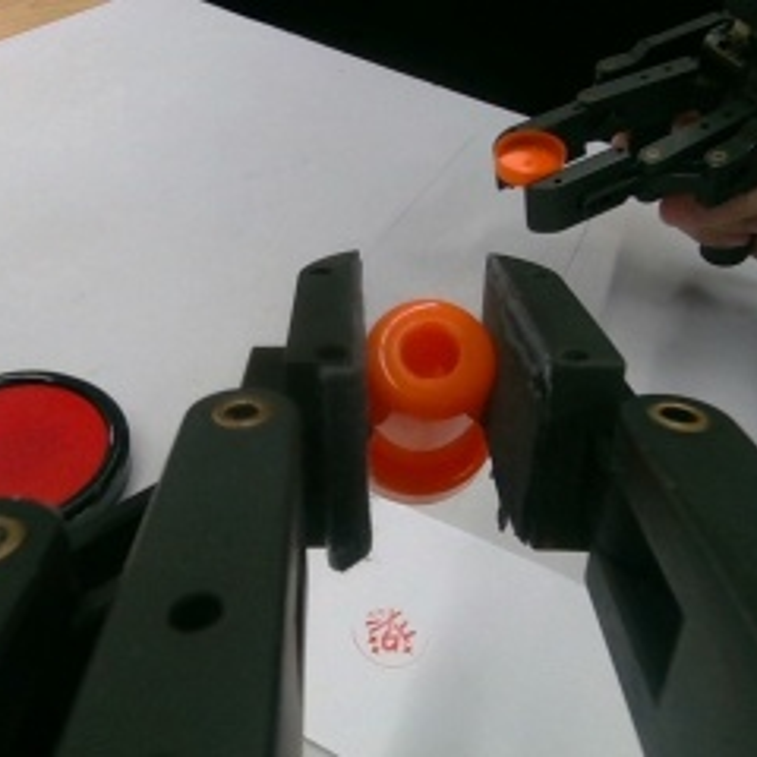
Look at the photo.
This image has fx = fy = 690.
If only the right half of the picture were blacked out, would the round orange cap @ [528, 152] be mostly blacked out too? Yes
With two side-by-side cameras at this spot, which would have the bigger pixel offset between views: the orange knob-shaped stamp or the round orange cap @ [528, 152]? The orange knob-shaped stamp
